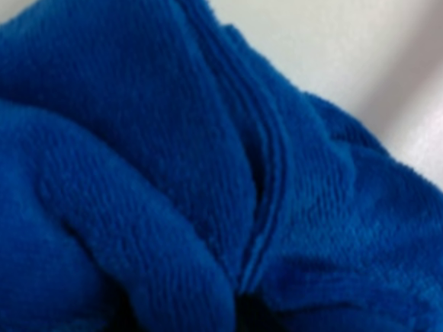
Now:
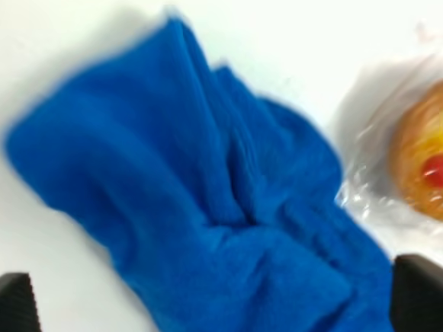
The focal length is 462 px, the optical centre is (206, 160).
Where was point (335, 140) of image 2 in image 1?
out of view
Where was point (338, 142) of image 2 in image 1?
out of view
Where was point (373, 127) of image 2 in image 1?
out of view
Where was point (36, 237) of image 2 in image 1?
out of view
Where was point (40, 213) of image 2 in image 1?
out of view
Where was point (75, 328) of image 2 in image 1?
out of view
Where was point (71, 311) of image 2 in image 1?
out of view
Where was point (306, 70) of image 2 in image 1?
out of view
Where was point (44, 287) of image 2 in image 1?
out of view
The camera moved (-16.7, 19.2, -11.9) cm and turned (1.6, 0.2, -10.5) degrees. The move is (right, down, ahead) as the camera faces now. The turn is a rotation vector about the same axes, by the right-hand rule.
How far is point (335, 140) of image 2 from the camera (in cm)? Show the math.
Match in image 1: out of view, so can't triangulate
Depth ≈ 23.5 cm
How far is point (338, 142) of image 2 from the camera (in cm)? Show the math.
Match in image 1: out of view, so can't triangulate
Depth ≈ 23.6 cm
